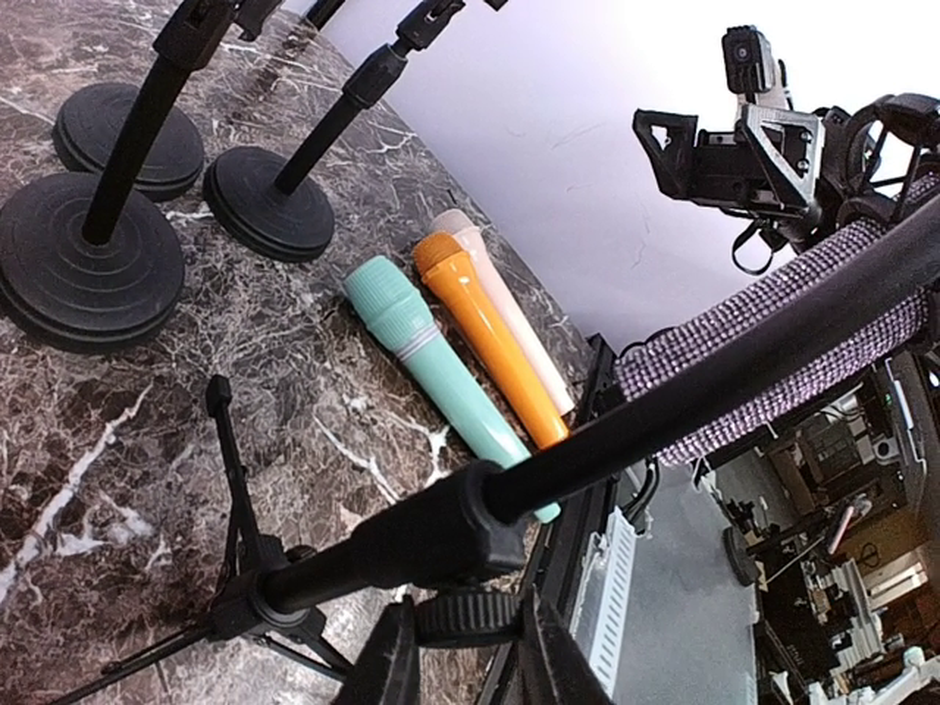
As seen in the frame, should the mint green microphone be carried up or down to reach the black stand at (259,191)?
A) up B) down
A) up

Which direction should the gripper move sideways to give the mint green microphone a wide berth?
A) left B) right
B) right

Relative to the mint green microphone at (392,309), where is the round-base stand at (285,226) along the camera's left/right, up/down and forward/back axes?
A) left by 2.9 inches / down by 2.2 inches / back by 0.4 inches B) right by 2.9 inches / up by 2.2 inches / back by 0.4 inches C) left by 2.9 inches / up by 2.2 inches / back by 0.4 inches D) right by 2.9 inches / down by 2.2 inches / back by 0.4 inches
C) left by 2.9 inches / up by 2.2 inches / back by 0.4 inches

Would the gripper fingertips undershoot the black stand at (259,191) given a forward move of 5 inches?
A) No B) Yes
B) Yes

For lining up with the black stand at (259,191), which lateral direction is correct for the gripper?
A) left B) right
A) left

